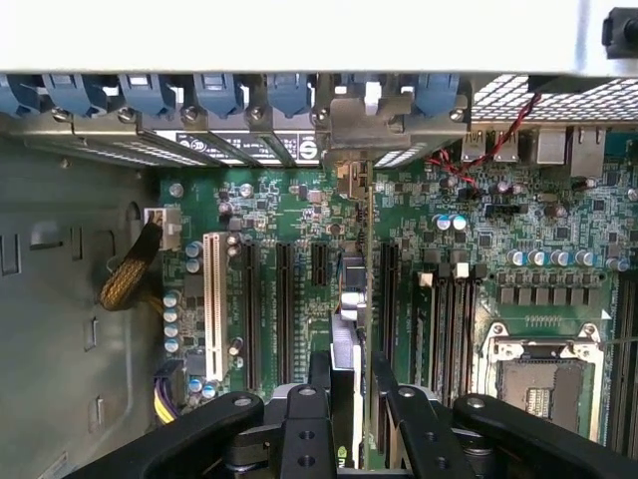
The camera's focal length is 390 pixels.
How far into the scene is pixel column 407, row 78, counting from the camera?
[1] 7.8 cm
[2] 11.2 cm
2
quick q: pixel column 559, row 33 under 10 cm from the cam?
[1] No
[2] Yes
2
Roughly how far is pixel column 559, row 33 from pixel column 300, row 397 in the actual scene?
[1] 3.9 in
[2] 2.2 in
1
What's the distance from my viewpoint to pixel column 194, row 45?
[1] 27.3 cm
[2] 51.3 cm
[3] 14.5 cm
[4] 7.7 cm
4
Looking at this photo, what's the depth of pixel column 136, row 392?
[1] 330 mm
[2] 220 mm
2
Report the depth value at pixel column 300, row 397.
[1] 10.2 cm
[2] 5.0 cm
1
